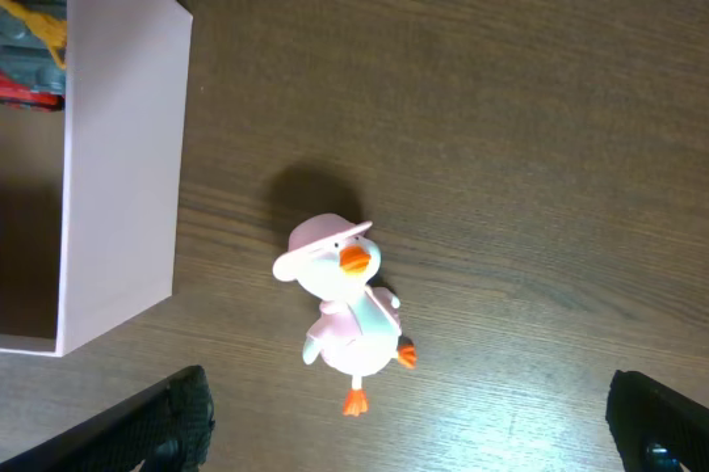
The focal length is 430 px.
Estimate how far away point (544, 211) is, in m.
0.31
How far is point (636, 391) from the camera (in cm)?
8.5
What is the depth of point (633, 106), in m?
0.30
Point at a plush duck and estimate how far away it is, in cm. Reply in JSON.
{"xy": [330, 261], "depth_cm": 24.9}
